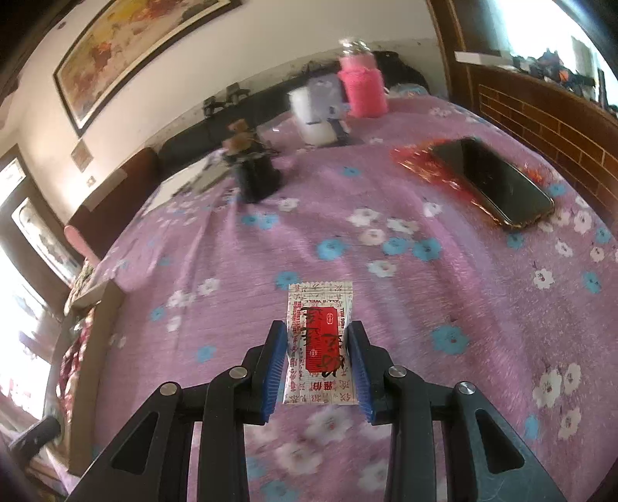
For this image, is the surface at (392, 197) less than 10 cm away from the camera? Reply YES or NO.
NO.

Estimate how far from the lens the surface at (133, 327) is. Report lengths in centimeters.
22.8

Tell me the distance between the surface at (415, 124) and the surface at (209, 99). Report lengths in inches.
61.2

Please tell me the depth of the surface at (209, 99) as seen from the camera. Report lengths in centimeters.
122.6

